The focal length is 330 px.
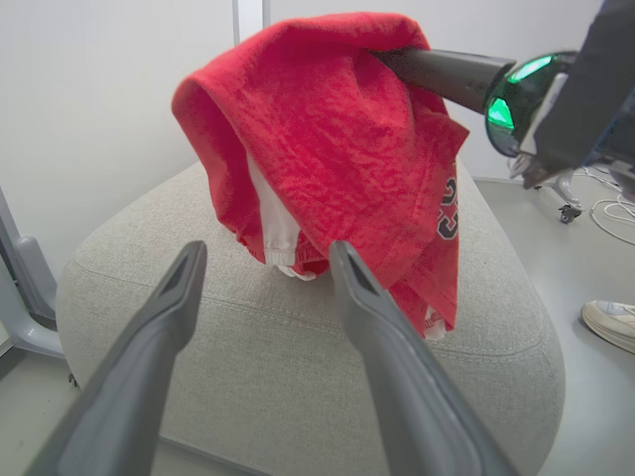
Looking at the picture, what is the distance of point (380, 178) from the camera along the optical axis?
6.62 inches

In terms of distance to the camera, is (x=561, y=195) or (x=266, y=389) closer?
(x=266, y=389)

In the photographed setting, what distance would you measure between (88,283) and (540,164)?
1.314ft

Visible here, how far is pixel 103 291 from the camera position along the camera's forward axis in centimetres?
32.2

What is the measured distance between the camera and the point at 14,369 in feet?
1.824

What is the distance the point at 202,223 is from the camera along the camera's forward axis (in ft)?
1.226

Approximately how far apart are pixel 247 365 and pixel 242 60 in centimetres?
25.7

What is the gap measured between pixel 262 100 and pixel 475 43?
1271 millimetres

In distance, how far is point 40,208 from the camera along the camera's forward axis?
0.555 m

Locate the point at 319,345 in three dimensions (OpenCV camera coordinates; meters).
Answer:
(0.002, 0.093, 0.283)

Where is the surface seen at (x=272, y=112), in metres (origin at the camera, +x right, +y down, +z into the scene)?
(-0.019, -0.055, 0.139)

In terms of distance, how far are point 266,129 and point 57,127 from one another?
2.199 feet

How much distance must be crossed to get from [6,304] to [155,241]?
424 millimetres

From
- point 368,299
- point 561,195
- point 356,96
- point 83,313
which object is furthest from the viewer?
point 561,195

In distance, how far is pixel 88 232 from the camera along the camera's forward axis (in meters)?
0.681

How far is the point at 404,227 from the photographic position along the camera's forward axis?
176 mm

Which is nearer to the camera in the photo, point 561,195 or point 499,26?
point 499,26

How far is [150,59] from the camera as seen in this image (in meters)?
0.783

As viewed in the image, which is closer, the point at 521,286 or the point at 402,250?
the point at 402,250

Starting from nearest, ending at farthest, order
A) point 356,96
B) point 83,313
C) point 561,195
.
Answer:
point 356,96 < point 83,313 < point 561,195

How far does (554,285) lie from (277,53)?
41.94 inches

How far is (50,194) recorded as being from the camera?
0.572 meters

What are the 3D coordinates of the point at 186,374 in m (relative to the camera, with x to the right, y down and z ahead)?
(-0.131, 0.139, 0.314)
